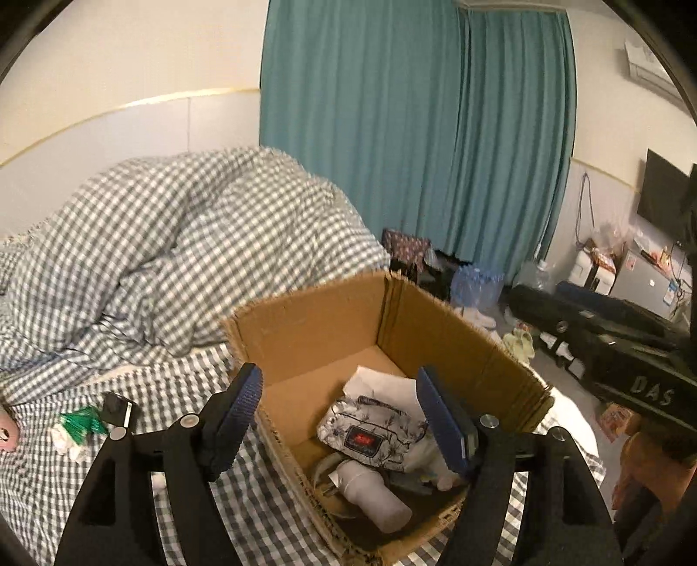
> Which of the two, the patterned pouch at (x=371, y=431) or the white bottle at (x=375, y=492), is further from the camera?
The patterned pouch.
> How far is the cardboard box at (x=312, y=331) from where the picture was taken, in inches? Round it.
14 inches.
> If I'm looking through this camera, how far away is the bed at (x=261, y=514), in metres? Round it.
0.21 metres.
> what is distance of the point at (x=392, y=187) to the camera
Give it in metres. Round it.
1.72 metres.
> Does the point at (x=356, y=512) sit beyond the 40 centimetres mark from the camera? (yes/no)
No.
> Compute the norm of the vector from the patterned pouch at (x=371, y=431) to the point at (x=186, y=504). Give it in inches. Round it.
9 inches.
